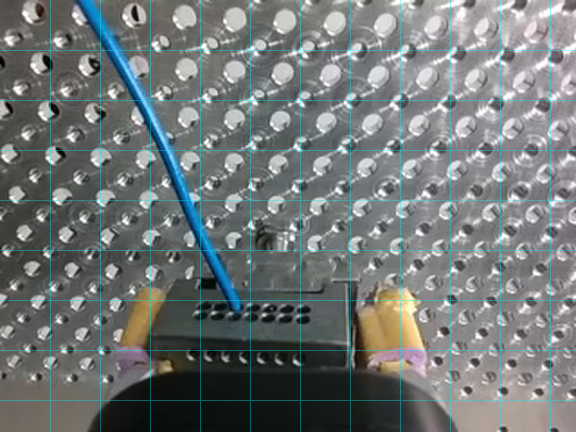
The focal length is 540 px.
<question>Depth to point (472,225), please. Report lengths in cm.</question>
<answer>26 cm.</answer>
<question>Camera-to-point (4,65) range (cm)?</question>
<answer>It's about 22 cm away.</answer>
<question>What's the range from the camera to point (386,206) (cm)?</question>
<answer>Estimated at 25 cm.</answer>
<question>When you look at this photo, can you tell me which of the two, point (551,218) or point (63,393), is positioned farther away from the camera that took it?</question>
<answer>It would be point (63,393).</answer>
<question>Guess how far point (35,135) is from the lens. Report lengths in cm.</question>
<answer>Around 24 cm.</answer>
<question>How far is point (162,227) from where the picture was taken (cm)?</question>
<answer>Roughly 26 cm.</answer>
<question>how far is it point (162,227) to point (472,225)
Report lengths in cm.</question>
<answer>15 cm</answer>
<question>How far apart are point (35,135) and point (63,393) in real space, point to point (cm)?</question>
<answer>~15 cm</answer>
